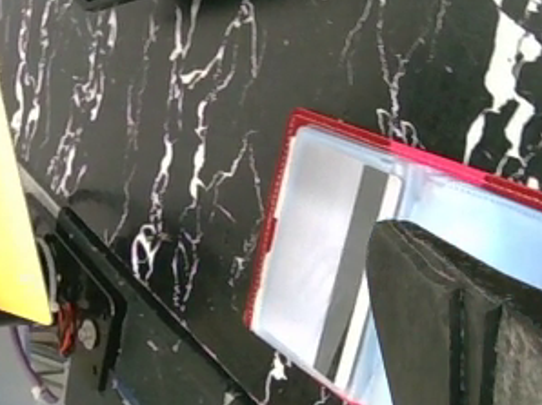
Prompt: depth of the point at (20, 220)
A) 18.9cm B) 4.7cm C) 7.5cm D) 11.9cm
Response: A

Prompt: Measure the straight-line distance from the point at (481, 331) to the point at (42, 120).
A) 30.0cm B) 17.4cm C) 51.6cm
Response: C

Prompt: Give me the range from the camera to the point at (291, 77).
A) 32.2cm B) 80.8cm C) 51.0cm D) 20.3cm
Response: A

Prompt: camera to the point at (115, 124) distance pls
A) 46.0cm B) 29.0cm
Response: A

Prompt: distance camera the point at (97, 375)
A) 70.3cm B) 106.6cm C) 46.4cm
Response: C

